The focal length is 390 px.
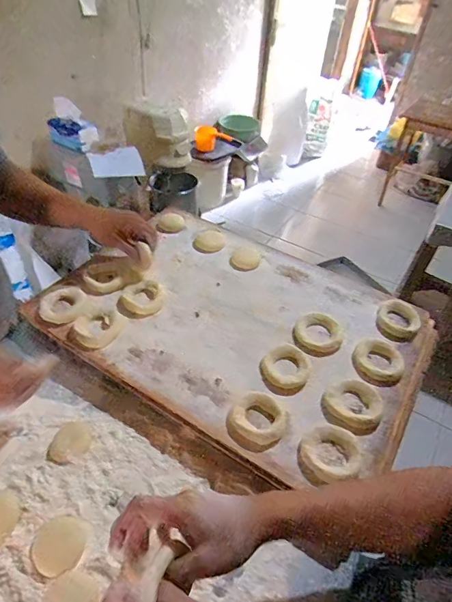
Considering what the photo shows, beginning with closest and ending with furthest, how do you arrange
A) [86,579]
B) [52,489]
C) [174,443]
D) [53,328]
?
[86,579] → [52,489] → [174,443] → [53,328]

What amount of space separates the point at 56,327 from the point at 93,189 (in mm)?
1280

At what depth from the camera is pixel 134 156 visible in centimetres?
170.1

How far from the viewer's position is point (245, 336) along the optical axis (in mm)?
659

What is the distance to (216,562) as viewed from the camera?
0.342 m

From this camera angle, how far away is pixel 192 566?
341mm

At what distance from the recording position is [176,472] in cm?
53.1

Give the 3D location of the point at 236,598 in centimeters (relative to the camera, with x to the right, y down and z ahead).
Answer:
(1.2, 33.2, 43.2)

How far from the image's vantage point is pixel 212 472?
1.749ft

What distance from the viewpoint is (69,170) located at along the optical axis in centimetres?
172.3

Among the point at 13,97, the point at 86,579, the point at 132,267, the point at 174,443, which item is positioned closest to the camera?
the point at 86,579

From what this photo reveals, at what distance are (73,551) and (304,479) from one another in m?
0.286

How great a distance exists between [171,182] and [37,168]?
645 mm

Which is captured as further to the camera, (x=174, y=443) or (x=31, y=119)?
(x=31, y=119)

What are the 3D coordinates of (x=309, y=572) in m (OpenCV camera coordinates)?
(0.098, 0.319, 0.453)

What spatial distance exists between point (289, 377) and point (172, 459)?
0.680ft

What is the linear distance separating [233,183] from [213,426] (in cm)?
251.8

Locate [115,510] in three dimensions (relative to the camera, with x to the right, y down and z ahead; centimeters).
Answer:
(-14.2, 26.8, 49.4)

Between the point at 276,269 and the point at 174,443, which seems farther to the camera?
the point at 276,269

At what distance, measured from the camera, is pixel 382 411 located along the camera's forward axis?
1.844 feet

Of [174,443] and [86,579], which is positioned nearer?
[86,579]

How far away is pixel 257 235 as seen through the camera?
2.420 m

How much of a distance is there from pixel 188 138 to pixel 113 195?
0.460 m
